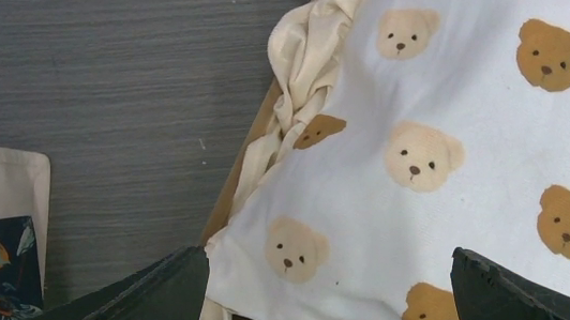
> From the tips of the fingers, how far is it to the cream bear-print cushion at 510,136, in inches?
5.0 inches.
